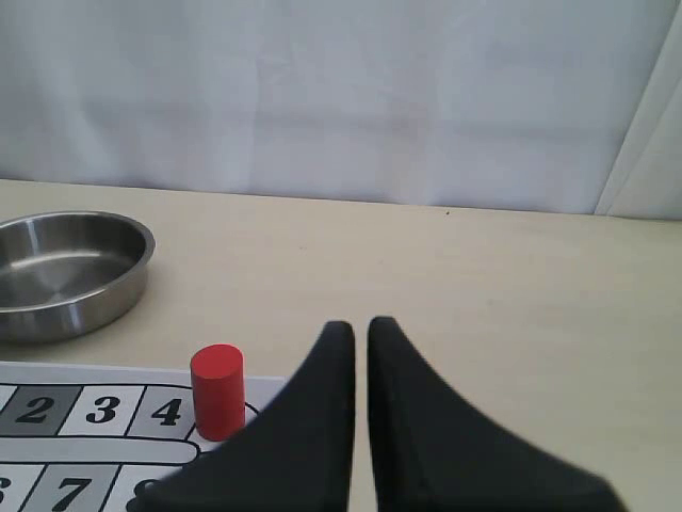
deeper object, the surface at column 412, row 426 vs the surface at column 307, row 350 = The surface at column 307, row 350.
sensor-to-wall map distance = Can't see any wall map.
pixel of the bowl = column 76, row 309
